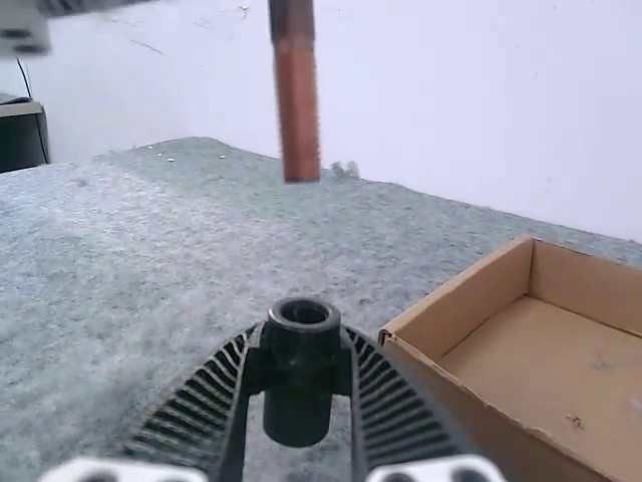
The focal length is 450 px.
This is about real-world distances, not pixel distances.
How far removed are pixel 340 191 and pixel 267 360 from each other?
1.221 ft

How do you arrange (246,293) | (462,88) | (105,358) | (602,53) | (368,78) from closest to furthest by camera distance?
1. (105,358)
2. (246,293)
3. (602,53)
4. (462,88)
5. (368,78)

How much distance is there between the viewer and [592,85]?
361 millimetres

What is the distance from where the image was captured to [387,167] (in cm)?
49.8

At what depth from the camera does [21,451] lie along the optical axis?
7.09 inches

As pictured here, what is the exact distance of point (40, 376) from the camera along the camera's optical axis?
0.22 metres

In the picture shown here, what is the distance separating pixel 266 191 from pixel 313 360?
1.241 ft

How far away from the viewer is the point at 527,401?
0.688ft

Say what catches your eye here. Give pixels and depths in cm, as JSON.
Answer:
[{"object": "black sleeve", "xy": [299, 377], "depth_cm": 11.2}]

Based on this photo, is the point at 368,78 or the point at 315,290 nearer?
the point at 315,290

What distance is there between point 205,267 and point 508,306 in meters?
0.20

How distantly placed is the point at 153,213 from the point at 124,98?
0.46m

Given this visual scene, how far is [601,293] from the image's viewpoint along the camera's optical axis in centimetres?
26.2

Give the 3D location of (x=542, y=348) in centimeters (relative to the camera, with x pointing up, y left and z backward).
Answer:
(-5.8, -11.3, -24.4)

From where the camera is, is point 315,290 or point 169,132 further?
point 169,132

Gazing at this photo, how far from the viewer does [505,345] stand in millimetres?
245

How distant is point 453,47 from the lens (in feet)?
1.37

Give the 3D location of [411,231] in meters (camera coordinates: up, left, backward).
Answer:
(0.009, -0.069, -0.388)
